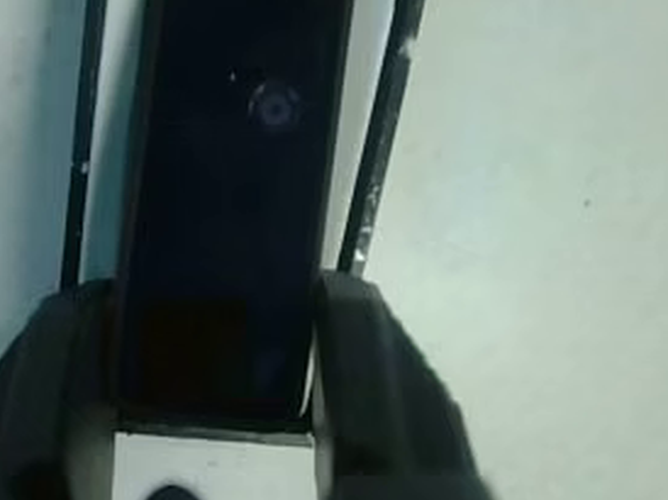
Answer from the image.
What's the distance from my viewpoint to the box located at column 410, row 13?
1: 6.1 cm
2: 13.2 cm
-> 2
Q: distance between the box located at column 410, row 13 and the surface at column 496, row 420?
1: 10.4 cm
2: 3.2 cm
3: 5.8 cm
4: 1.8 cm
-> 1
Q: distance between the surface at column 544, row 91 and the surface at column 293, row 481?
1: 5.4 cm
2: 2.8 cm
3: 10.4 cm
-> 3
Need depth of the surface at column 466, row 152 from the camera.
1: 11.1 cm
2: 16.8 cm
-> 2
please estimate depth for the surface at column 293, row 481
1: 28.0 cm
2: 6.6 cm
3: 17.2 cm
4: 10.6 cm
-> 3
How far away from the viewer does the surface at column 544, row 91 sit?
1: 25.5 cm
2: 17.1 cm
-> 2
